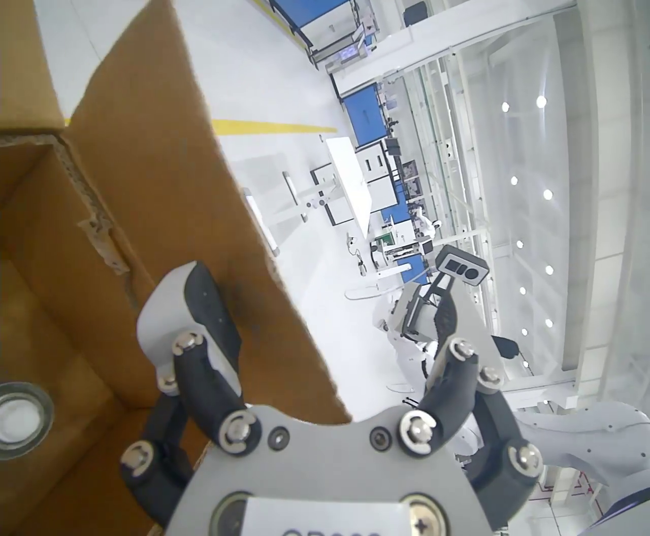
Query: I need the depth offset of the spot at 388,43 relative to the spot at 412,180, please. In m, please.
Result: -2.19 meters.
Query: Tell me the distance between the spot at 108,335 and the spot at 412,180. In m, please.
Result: 7.25 meters.
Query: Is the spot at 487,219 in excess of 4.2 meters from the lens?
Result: Yes.
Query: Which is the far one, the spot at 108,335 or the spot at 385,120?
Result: The spot at 385,120.
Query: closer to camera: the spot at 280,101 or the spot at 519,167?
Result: The spot at 280,101.
